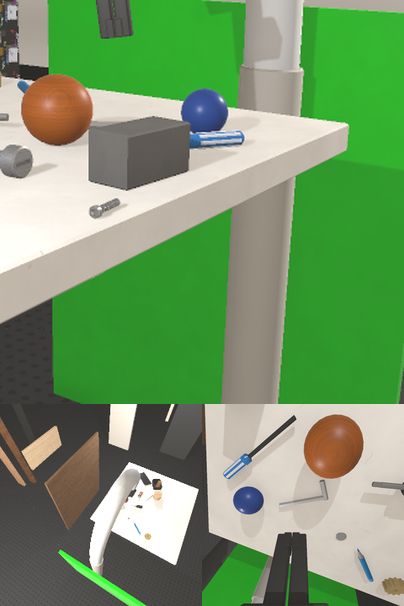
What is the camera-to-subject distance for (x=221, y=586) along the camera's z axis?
0.461 meters

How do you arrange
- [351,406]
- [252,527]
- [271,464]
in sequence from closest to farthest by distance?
[351,406]
[271,464]
[252,527]

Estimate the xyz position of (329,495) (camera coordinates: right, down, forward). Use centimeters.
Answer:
(4.1, -1.4, 18.7)

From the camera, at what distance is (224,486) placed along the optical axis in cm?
20.4

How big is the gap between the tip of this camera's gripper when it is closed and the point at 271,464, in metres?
0.109

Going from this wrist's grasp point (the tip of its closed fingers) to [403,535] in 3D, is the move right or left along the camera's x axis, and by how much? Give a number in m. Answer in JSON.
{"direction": "right", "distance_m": 0.182}

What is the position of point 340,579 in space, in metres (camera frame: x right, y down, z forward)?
(0.096, 0.190, 0.307)

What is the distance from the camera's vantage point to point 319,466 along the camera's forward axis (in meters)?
0.113

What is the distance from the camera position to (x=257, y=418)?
145mm

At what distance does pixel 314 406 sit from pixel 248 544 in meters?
0.288

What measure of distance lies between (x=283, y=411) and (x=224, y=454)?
0.104 m

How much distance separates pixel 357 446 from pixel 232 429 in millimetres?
154

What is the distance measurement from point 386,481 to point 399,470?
0.018 metres

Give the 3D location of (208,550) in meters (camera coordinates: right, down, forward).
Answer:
(-1.263, 0.606, 1.621)

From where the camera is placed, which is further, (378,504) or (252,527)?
(252,527)

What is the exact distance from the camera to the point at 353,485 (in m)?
0.173

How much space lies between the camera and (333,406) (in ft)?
0.425

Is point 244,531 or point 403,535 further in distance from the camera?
point 244,531

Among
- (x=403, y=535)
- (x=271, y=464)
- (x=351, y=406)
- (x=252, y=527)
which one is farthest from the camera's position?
(x=252, y=527)

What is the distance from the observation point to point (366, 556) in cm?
24.8

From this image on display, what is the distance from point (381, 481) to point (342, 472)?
0.084 m

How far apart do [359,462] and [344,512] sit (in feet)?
0.260

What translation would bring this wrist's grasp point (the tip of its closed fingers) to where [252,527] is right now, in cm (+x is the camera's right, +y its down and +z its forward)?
(-9.4, 1.4, 12.6)

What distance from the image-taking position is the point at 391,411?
0.412 feet

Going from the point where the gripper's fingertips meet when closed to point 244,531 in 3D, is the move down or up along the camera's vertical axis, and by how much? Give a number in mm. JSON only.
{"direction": "down", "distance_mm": 23}

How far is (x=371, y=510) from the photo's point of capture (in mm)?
190
